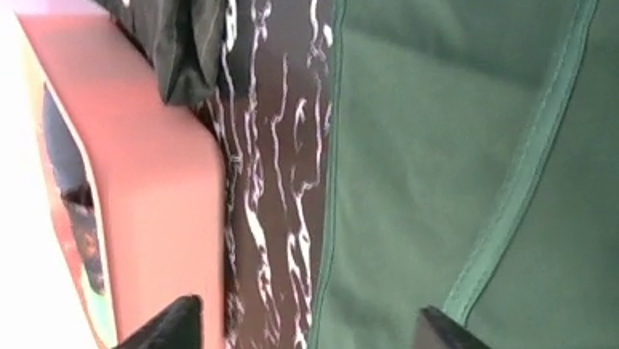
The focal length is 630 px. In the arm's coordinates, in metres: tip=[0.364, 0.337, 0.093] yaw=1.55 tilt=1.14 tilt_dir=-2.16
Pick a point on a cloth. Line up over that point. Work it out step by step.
Cloth: pixel (575, 125)
Spot straight below the gripper: (532, 253)
Offset right in the image ≈ 0.010 m
Offset up in the image ≈ 0.039 m
Image right, in the arm's axes = (cos(yaw), sin(yaw)) = (cos(1.55), sin(1.55)) = (0.021, 1.000)
Image up, in the arm's axes = (-sin(yaw), cos(yaw)) = (-1.000, 0.021)
Move = offset right * image right + offset up * image up = 0.010 * (0.021, 1.000) + 0.039 * (-1.000, 0.021) = (-0.039, 0.011) m
New position = tip + move = (0.364, 0.337) + (-0.039, 0.011) = (0.325, 0.348) m
Length of the move = sqrt((-0.039)^2 + 0.011^2) = 0.041 m
Lined up before moving (within 0.02 m)? 0.041 >= 0.02, so no
